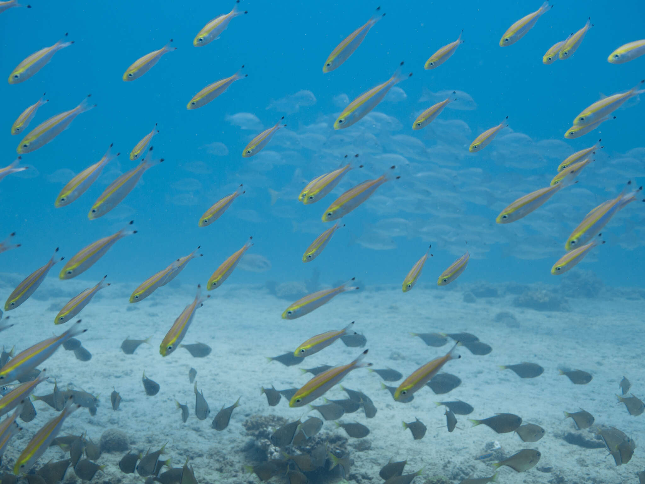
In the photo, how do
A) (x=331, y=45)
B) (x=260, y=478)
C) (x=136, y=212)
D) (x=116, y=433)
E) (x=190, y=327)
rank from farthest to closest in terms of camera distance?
1. (x=331, y=45)
2. (x=136, y=212)
3. (x=190, y=327)
4. (x=116, y=433)
5. (x=260, y=478)

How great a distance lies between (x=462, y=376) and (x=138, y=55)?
75023 millimetres

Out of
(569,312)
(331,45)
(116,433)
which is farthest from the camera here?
(331,45)

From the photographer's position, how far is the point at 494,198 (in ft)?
51.7

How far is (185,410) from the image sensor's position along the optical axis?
13.0ft

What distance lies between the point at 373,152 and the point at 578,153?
81.6ft

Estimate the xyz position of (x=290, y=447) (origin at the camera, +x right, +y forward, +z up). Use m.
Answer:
(-0.31, 3.45, -2.03)

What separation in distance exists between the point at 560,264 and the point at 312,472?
292 cm

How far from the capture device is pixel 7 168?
3.25 metres

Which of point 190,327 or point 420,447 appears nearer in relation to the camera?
point 420,447

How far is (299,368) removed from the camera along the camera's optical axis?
718 centimetres

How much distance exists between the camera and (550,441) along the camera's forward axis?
179 inches

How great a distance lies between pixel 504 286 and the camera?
19406 millimetres

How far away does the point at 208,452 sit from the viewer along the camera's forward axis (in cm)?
386

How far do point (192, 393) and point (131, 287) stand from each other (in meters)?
16.5

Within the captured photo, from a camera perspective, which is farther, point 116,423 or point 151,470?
point 116,423

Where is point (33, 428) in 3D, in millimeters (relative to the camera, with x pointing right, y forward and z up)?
(-3445, 4160, -2222)

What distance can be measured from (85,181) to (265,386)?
4.26 metres

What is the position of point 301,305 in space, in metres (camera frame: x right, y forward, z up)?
(-0.18, 3.01, -0.54)

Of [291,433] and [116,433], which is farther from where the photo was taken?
[116,433]

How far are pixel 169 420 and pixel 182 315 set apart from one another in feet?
8.70

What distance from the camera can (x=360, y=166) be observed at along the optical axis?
2990 millimetres

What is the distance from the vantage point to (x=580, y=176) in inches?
626
